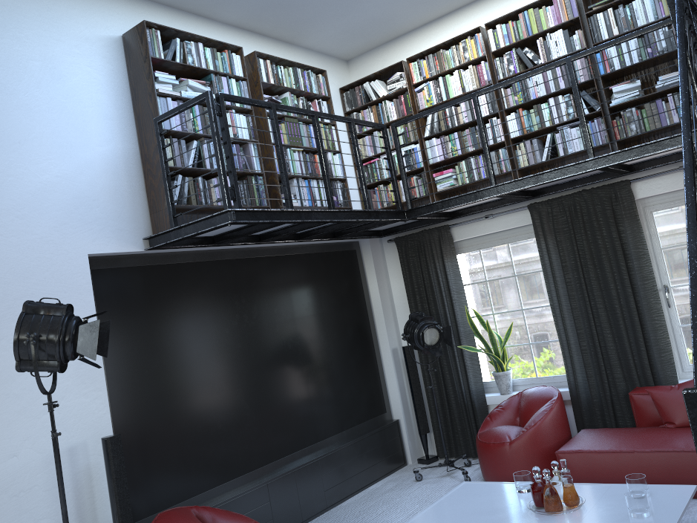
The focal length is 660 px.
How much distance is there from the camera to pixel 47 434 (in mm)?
4072

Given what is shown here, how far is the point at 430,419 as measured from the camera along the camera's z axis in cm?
719

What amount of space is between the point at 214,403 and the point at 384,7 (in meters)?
4.01

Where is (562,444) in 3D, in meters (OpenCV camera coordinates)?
(1.79, 1.53, 5.63)

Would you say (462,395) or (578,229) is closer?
(578,229)

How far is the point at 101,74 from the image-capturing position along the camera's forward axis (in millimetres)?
4839

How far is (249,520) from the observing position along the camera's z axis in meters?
4.43

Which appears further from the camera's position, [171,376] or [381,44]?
[381,44]

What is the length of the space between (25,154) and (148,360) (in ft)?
5.53

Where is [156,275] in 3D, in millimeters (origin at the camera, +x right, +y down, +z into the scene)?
(-1482, 105, 5056)

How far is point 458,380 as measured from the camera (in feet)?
22.3

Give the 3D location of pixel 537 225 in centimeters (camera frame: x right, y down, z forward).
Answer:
(178, -34, 625)

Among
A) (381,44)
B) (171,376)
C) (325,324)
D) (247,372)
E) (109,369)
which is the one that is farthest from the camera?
(381,44)

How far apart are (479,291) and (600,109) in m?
2.20

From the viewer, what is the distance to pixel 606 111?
5.75 m

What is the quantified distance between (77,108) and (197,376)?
2.20 meters

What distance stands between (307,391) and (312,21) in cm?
355

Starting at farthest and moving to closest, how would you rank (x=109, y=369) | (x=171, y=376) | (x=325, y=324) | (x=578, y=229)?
(x=325, y=324) → (x=578, y=229) → (x=171, y=376) → (x=109, y=369)

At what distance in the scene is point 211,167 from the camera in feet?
17.1

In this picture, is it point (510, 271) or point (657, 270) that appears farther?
point (510, 271)

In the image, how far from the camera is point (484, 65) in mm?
6278

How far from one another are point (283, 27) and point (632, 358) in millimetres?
4431

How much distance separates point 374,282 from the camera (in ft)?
23.6
